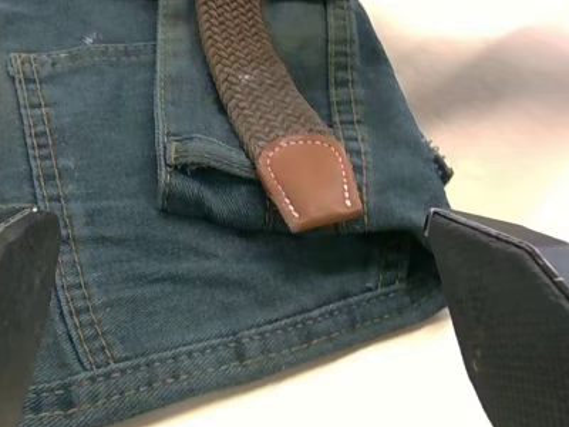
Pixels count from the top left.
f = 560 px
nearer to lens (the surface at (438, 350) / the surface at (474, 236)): surface at (474, 236)
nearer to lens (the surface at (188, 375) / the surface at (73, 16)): surface at (188, 375)
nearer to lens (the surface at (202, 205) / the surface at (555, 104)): surface at (202, 205)
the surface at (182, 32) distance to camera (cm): 23.6
